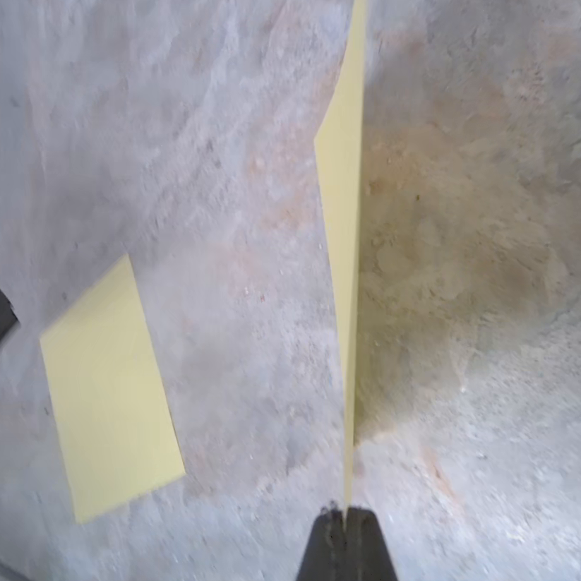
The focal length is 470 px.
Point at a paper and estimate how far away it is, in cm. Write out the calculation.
Position in the image: (116, 428)
Endpoints: (80, 297), (131, 499)
Size in the image = sqrt((131 - 80)**2 + (499 - 297)**2) = 208 px
True size ~ 14.7 cm
Depth = focal length * true size / size in the image = 470 * 14.7 / 208 = 33.2 cm
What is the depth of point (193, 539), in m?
0.294
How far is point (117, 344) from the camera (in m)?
0.345
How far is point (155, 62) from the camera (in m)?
0.326
